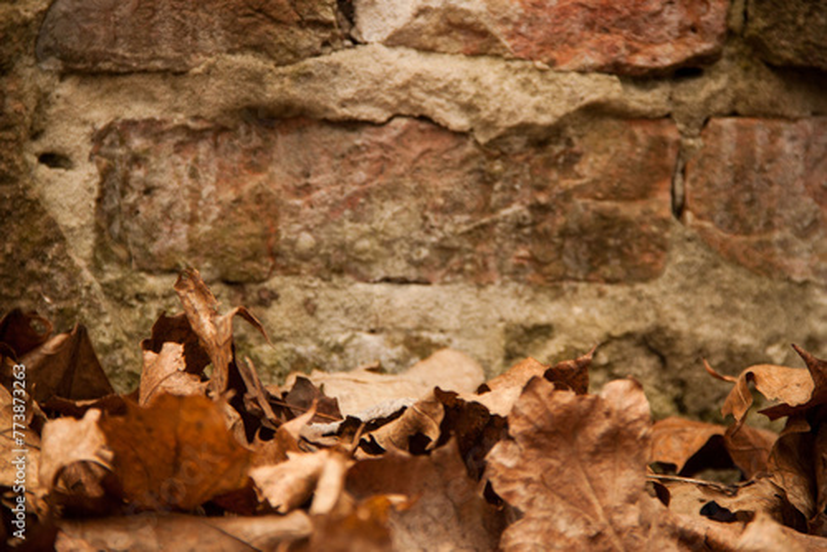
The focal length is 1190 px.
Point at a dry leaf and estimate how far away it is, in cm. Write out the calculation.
Position in the image: (399, 384)
Edges: (288, 384), (482, 369)
Size in pixels = √((482 − 288)² + (384 − 369)²) = 195 px
Actual size ≈ 7.4 cm
Depth = focal length × actual size / size in pixels = 1190 × 7.4 / 195 = 45.2 cm
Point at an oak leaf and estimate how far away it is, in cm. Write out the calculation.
Position in the image: (174, 453)
Edges: (106, 443), (248, 461)
Size in pixels = √((248 − 106)² + (461 − 443)²) = 143 px
Actual size ≈ 4.1 cm
Depth = focal length × actual size / size in pixels = 1190 × 4.1 / 143 = 34.1 cm
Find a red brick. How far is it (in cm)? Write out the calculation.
Position in the image: (389, 199)
Edges: (101, 199), (667, 209)
Size in pixels = √((667 − 101)² + (209 − 199)²) = 566 px
Actual size ≈ 23.0 cm
Depth = focal length × actual size / size in pixels = 1190 × 23.0 / 566 = 48.4 cm
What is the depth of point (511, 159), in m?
0.485
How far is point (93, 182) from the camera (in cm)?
47.2
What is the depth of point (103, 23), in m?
0.464
